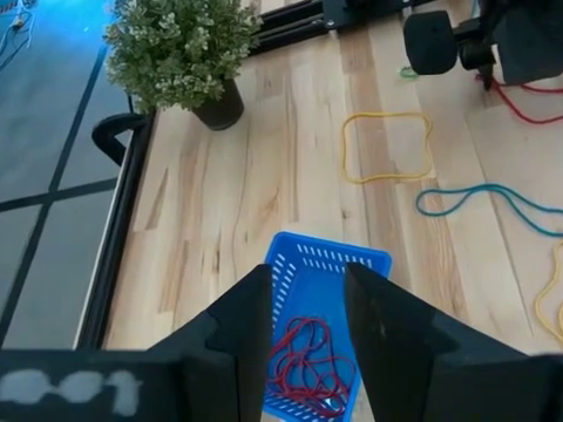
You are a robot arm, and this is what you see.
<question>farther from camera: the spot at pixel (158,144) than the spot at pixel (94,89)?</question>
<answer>No.</answer>
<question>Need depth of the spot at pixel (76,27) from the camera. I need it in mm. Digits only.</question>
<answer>3020</answer>
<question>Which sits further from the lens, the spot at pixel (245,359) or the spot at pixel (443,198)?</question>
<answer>spot at pixel (443,198)</answer>
